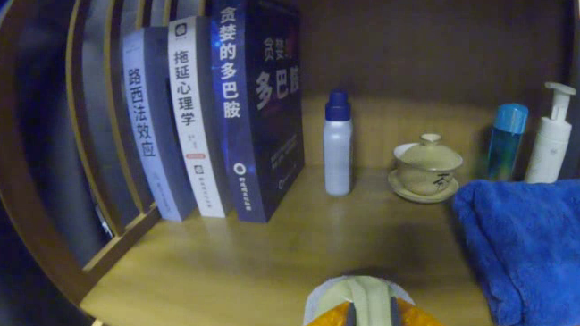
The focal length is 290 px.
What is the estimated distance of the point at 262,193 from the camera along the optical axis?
0.302 m

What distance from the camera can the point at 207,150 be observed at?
0.298 meters

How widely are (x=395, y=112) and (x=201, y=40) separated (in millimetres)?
271

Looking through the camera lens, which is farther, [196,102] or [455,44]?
[455,44]

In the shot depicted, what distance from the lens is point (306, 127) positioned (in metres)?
0.422

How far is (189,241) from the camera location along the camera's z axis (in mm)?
292

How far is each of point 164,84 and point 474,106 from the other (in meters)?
0.388

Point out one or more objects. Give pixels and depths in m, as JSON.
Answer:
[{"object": "folded blue towel", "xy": [552, 254], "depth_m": 0.134}, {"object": "saucer", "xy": [423, 199], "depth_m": 0.299}, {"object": "white pump bottle", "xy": [550, 135], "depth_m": 0.243}, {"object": "wooden desk", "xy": [225, 281], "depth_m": 0.232}, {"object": "blue cap", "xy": [339, 107], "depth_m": 0.311}, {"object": "teal bottle", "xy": [507, 142], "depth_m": 0.262}]

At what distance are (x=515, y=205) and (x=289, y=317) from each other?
21.6 cm

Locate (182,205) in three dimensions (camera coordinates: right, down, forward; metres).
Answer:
(-0.131, 0.053, 0.331)

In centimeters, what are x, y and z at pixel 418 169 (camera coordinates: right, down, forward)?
(13.4, 0.6, 28.6)

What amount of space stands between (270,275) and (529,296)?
203mm

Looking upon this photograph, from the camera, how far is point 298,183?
1.285ft

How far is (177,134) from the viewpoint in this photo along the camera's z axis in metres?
0.312

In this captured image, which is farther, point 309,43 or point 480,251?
point 309,43

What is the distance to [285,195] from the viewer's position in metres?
0.365

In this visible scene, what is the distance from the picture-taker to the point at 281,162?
354mm

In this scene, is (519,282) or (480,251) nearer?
(519,282)
